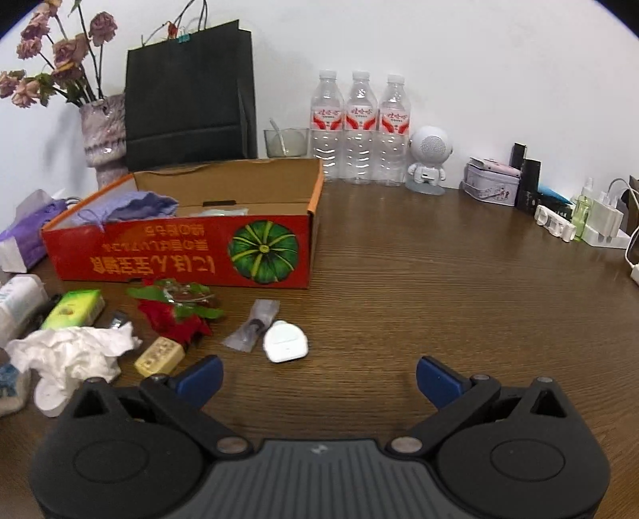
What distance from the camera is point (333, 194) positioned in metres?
0.50

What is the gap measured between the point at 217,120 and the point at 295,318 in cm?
40.7

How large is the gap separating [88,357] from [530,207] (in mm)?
713

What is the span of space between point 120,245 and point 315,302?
0.20m

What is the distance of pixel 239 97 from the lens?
0.41m

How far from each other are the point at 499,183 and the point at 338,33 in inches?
17.44

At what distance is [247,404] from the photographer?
0.17 m

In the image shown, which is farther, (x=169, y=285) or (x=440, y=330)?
(x=440, y=330)

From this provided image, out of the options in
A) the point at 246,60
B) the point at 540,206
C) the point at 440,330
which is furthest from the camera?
the point at 540,206

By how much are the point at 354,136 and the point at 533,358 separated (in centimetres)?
47.5

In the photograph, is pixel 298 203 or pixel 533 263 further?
pixel 298 203

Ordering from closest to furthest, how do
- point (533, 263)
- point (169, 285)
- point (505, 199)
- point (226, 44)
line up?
point (169, 285), point (533, 263), point (226, 44), point (505, 199)

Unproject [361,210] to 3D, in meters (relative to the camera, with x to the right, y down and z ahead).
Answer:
(0.062, -0.115, 0.436)

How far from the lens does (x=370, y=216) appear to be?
0.41 m

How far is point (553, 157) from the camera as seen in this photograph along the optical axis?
1.664ft

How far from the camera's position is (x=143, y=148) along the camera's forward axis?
46.0 cm

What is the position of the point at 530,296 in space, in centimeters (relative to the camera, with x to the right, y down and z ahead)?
(22.4, 1.0, 25.9)

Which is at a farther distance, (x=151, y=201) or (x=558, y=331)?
(x=151, y=201)

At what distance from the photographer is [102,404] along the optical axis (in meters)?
0.07

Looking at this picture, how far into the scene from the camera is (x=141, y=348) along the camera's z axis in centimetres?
19.7

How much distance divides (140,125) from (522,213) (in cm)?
78.1

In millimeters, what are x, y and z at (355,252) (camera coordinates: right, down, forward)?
(39, -38, 323)

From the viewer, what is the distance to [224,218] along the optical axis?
8.74 inches
